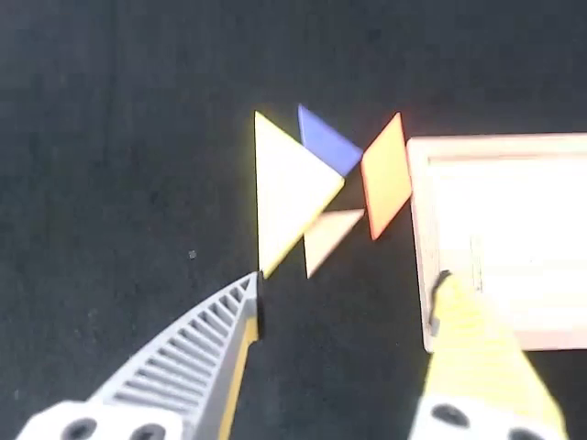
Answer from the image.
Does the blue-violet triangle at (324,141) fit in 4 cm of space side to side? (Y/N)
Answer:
Y.
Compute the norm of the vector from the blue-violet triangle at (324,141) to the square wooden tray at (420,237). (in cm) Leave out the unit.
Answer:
7.6
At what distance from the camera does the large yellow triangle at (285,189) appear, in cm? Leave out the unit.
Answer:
23.5
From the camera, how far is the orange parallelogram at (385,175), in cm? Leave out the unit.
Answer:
23.7
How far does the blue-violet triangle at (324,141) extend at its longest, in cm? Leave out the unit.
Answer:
4.2
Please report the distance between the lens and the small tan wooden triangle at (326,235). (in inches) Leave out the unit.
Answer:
9.1
